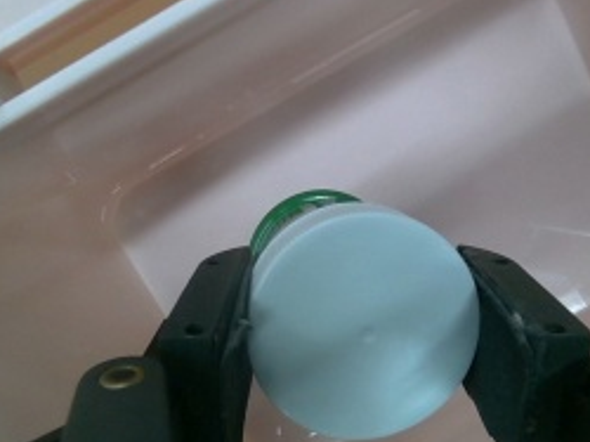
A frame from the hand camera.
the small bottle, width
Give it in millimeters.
Just about 41mm.
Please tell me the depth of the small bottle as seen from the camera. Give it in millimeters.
Roughly 89mm from the viewpoint.
